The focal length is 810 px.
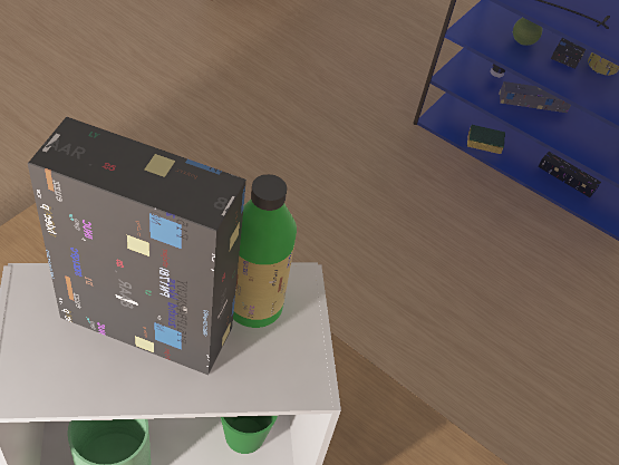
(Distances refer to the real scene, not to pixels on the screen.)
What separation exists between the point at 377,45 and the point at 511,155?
0.628 metres

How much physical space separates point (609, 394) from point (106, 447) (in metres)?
1.452

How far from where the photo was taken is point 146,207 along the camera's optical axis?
60.4 cm

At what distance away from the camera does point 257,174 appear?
2.353 meters

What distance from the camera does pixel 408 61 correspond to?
9.088 feet

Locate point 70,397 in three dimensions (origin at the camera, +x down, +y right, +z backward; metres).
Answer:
(0.151, -0.218, -0.728)

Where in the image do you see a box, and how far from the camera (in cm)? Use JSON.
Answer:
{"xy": [139, 241], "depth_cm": 63.8}

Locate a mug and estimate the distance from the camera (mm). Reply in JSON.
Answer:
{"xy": [107, 449], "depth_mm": 984}

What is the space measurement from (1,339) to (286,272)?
0.277m

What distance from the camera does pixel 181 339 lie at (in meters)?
0.728

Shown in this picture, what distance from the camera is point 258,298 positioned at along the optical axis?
0.761 m

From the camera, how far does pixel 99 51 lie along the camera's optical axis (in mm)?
2607

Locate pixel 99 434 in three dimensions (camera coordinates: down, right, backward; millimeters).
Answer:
(250, -260, -988)

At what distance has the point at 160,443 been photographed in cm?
100.3

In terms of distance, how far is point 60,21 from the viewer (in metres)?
2.678
